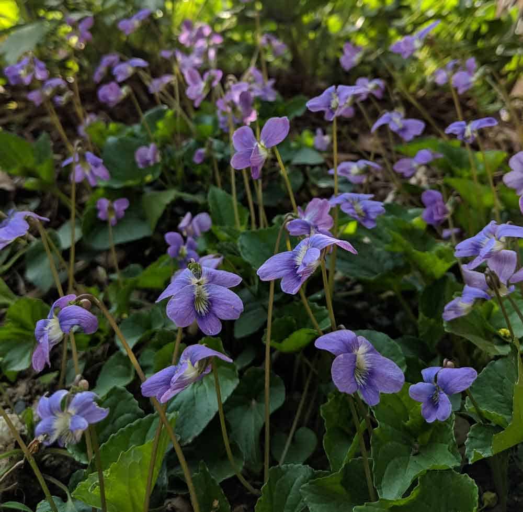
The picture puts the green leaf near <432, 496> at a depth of 217 millimeters.
